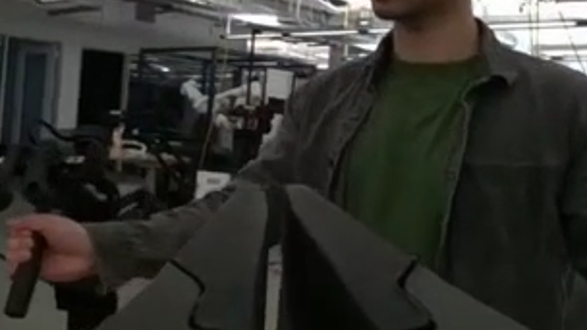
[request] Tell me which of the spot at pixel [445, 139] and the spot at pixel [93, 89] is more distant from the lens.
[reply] spot at pixel [93, 89]
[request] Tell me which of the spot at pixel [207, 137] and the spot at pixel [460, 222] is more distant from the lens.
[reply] spot at pixel [207, 137]
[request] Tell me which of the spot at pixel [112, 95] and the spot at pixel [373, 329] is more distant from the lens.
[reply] spot at pixel [112, 95]
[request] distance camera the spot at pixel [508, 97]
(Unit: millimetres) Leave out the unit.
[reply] 759
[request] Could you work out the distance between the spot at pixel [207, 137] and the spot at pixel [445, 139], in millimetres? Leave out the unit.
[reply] 4448
